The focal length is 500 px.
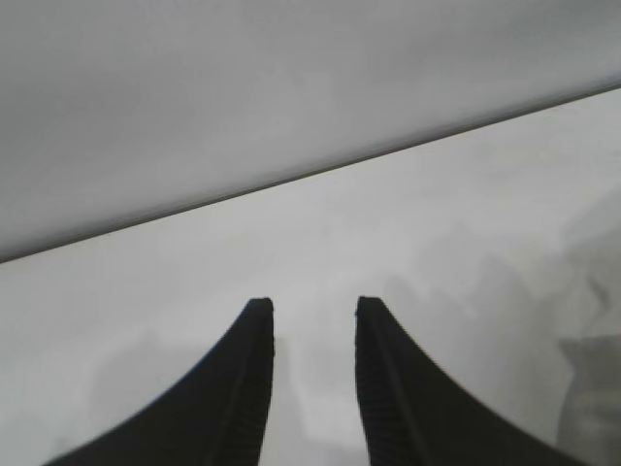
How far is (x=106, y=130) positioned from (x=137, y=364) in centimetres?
12.6

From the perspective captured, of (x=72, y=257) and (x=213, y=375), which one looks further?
(x=72, y=257)

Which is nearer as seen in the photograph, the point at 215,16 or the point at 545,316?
the point at 215,16

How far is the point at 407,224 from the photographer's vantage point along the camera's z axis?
32.7 centimetres

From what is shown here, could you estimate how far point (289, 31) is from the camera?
25.4 centimetres

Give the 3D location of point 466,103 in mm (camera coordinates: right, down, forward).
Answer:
(112, -88, 378)

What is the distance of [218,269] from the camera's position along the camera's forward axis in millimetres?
301

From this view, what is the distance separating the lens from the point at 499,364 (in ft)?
0.938

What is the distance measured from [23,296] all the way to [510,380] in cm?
27.6

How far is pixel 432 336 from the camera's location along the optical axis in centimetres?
29.1

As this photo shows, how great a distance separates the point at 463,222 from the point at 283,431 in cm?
17.1

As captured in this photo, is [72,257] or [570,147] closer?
[72,257]

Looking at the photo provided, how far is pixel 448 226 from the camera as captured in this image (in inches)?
12.93

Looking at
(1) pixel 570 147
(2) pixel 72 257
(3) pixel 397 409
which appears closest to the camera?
(3) pixel 397 409

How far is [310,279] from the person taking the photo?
302 millimetres

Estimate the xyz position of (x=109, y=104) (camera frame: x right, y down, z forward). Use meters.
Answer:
(-0.105, -0.058, 0.254)

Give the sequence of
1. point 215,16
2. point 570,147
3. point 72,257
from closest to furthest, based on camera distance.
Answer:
1. point 215,16
2. point 72,257
3. point 570,147

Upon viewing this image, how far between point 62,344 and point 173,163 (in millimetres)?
120

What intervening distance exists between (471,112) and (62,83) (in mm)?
285

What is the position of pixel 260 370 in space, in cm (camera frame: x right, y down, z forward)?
(-1.1, 2.9, 9.6)

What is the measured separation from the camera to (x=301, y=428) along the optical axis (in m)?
0.264

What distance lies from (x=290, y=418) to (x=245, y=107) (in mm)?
175

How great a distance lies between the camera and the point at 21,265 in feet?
0.960
